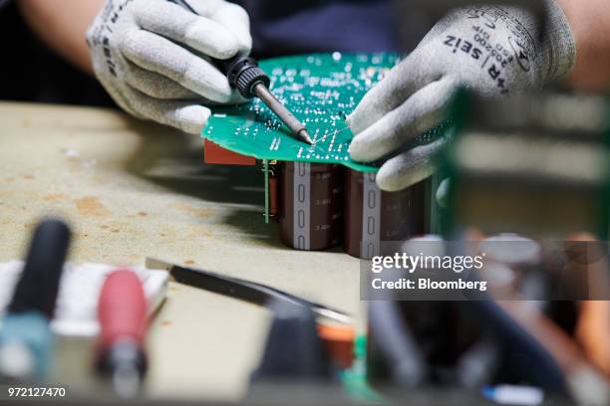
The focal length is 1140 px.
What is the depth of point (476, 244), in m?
0.521
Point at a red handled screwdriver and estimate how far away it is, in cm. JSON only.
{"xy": [123, 332], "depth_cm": 47.7}
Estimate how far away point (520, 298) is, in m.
0.488
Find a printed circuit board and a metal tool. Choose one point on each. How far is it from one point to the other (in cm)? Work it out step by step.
Printed circuit board: at (310, 104), depth ≈ 75.9 cm
Metal tool: at (242, 288), depth ≈ 60.6 cm
Gap in the image plane ≈ 11.6 cm
Depth gap = 75.9 − 60.6 = 15.3 cm
Total distance = √(gap in the image plane² + depth gap²) = √(11.6² + 15.3²) = 19.2 cm
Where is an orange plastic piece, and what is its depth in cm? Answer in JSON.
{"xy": [224, 155], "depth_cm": 71.3}
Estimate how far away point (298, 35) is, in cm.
94.9
